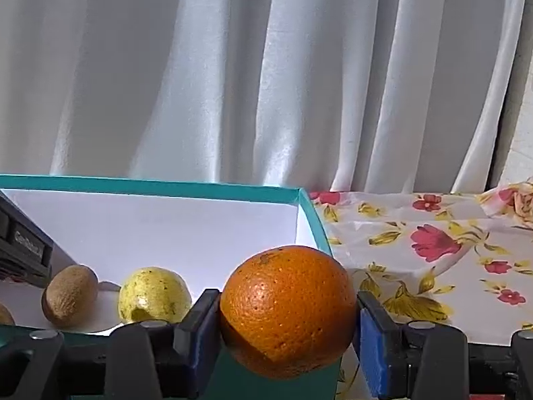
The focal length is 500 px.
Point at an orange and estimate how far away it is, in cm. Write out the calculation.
Location: (288, 307)
Edge pixels: (222, 334), (353, 288)
Apparent span = sqrt((353 - 222)**2 + (334 - 288)**2) = 139 px
Real span ~ 3.3 cm
Distance = focal length * real span / apparent span = 500 * 3.3 / 139 = 11.9 cm
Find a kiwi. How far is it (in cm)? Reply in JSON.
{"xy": [71, 295], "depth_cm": 36.5}
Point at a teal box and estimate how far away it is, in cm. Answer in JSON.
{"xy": [108, 225], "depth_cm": 40.9}
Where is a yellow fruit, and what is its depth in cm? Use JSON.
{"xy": [153, 295], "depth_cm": 33.9}
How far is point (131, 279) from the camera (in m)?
0.357
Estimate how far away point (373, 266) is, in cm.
50.9
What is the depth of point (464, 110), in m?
0.691
